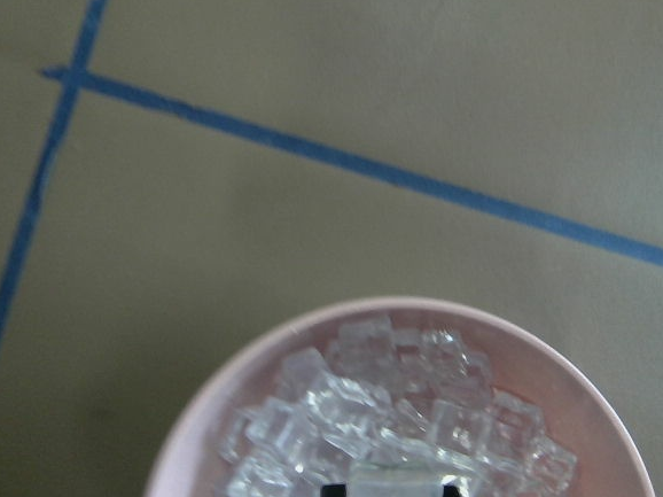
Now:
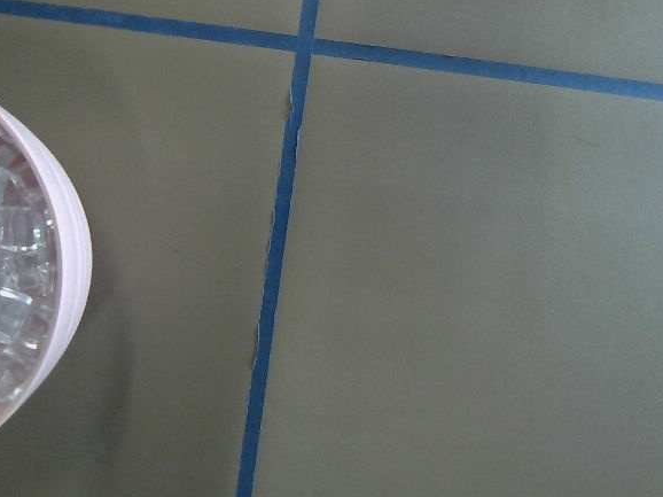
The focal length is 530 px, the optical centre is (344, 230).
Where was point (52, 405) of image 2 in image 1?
out of view
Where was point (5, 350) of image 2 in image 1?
out of view
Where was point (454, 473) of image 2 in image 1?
out of view
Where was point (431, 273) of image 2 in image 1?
out of view
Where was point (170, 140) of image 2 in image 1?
[602, 369]
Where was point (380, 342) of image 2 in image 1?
out of view
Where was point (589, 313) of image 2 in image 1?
out of view
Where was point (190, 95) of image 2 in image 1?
[631, 323]
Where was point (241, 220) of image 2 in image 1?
out of view
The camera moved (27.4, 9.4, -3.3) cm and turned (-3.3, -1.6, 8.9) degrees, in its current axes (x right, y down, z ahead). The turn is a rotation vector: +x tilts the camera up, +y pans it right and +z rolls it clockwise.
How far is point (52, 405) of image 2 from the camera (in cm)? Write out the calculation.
Same point in image 1: out of view, so can't triangulate
Estimated depth: about 33.7 cm
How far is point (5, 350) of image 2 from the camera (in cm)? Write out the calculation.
Same point in image 1: out of view, so can't triangulate
Estimated depth: about 27.4 cm
